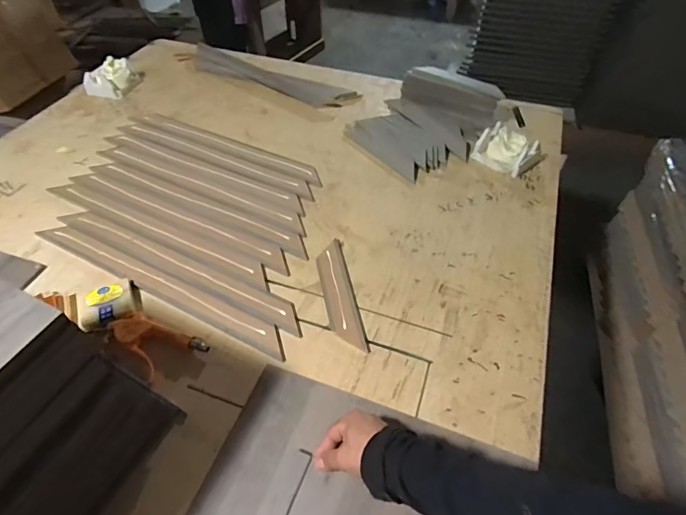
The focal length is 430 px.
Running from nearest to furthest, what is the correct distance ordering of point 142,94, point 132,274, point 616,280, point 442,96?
point 132,274
point 442,96
point 142,94
point 616,280

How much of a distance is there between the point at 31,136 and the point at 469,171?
964 millimetres

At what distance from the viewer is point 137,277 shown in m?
0.70

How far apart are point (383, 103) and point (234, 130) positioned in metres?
0.36

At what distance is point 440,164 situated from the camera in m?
0.90

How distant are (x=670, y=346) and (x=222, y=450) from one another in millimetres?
1162

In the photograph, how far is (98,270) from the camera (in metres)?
0.71

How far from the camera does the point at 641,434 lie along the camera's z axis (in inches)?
45.05

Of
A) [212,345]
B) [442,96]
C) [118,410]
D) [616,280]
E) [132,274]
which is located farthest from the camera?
[616,280]

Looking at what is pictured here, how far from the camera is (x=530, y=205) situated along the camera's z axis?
0.83 meters

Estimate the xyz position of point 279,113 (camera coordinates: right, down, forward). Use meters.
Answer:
(-0.152, -0.344, 1.024)

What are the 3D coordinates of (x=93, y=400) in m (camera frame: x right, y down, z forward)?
(-0.246, 0.141, 0.421)

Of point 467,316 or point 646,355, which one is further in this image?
point 646,355

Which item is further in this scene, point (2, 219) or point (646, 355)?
point (646, 355)

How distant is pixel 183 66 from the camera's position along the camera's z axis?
3.856ft

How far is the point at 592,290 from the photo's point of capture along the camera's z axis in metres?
1.55

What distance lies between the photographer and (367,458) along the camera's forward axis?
1.450 feet

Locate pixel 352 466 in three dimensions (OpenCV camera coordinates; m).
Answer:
(0.010, 0.219, 0.449)

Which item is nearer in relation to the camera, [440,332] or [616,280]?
[440,332]

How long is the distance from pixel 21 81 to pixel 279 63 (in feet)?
4.29

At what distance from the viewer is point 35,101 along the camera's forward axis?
6.011ft

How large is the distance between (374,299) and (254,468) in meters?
0.30

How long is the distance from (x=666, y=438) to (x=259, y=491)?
1074mm
